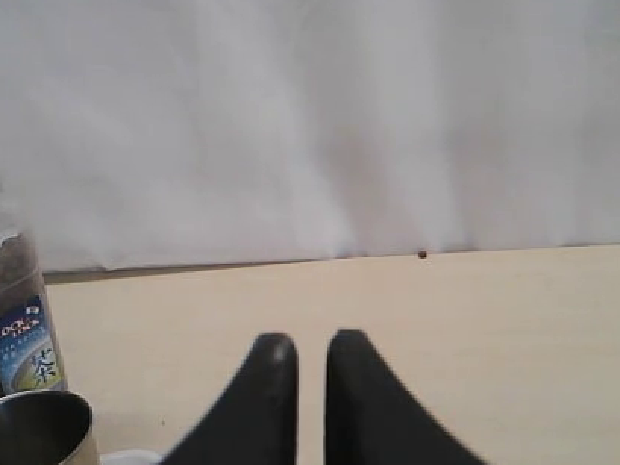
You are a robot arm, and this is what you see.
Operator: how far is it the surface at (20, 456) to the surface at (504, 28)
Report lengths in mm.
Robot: 482 millimetres
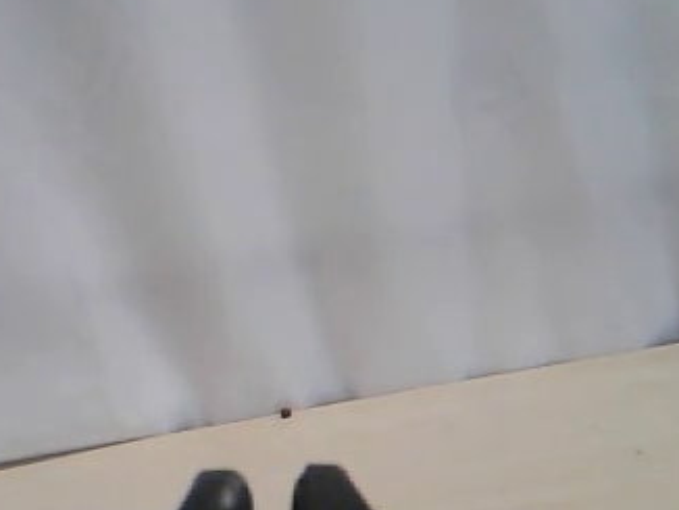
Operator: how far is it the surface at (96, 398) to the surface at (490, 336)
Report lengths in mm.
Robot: 277 millimetres
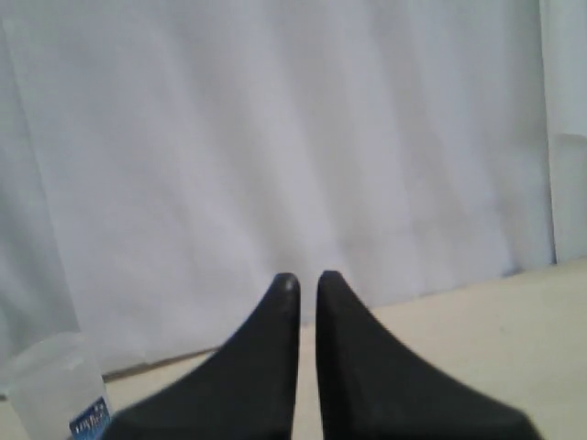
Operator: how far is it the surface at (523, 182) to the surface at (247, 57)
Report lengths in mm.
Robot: 439 millimetres
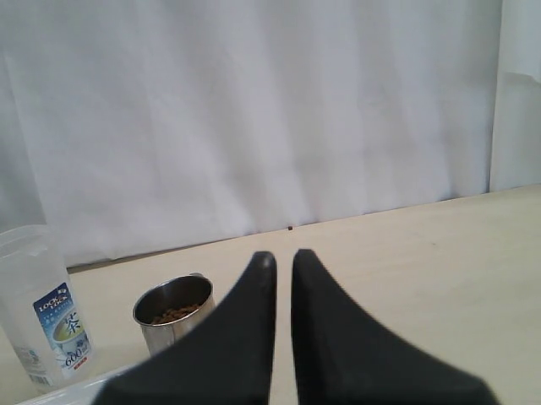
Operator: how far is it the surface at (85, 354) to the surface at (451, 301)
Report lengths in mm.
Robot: 406 millimetres
